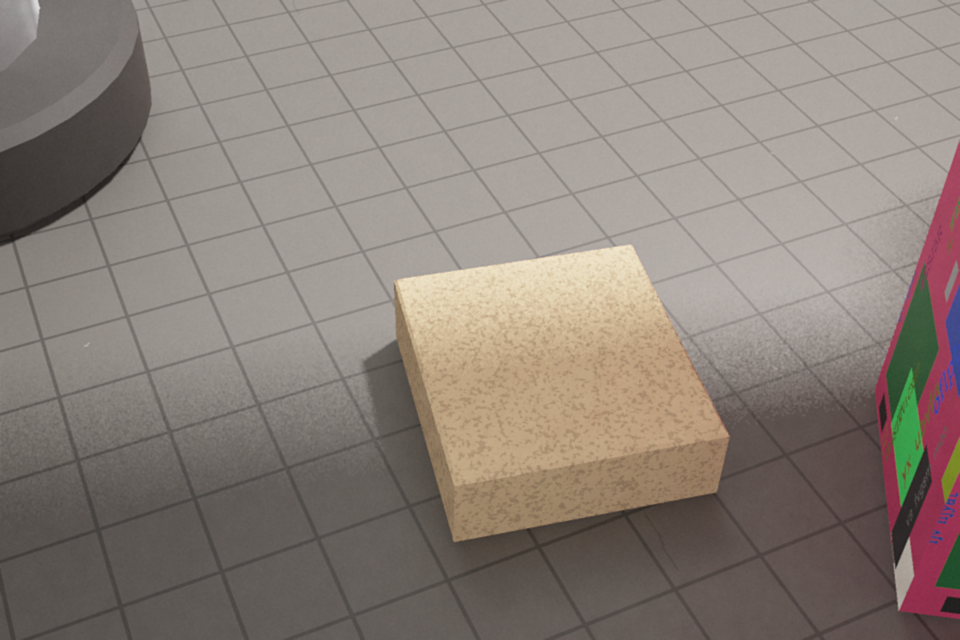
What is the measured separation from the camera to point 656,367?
0.309 metres

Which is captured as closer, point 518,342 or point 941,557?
point 941,557

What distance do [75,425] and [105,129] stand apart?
0.344ft

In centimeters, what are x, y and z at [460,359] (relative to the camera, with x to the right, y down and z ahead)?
(-0.5, 1.0, 31.0)

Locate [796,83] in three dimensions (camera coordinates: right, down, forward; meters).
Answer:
(0.111, -0.083, 0.443)

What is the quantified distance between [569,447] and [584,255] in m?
0.068

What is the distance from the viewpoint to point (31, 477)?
310mm

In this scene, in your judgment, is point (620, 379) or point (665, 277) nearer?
point (620, 379)

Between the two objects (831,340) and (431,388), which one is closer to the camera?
(431,388)

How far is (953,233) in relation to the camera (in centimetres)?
27.5

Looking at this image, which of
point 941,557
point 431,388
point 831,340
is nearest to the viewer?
point 941,557

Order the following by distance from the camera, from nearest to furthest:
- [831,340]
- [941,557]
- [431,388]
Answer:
[941,557]
[431,388]
[831,340]

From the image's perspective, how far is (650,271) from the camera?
1.211 feet

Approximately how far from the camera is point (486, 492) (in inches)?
11.29

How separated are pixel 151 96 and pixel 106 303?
0.104 m

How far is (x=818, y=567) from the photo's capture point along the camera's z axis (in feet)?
0.965

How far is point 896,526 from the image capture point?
296 millimetres

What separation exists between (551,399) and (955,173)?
0.342ft

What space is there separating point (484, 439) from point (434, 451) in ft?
0.062

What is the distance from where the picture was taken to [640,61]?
0.451 meters

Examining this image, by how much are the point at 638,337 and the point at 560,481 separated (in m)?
0.047

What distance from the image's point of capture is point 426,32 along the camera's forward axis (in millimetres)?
463

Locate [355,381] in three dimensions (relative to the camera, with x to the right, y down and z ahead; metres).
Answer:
(-0.033, 0.016, 0.335)
